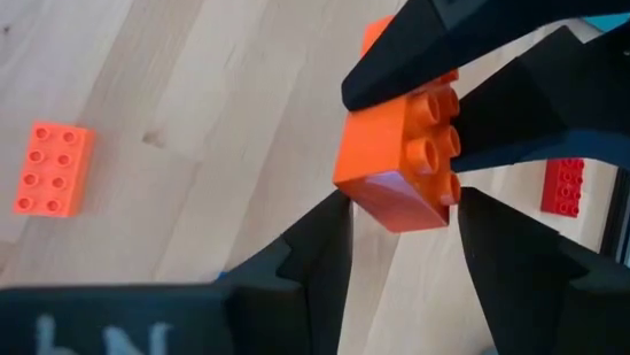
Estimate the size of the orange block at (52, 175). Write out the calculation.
True size ≈ 6.3 cm
Endpoints: (45, 215), (63, 125)
Apparent size = sqrt((63 - 45)^2 + (215 - 125)^2) = 92 px
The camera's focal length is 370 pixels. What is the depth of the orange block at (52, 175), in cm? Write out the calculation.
Depth = focal length * true size / apparent size = 370 * 6.3 / 92 = 25.3 cm
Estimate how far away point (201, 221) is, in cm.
30.2
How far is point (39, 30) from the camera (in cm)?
27.7
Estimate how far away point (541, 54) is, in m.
0.128
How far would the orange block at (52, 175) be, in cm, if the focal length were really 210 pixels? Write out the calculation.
Depth = focal length * true size / apparent size = 210 * 6.3 / 92 = 14.4 cm
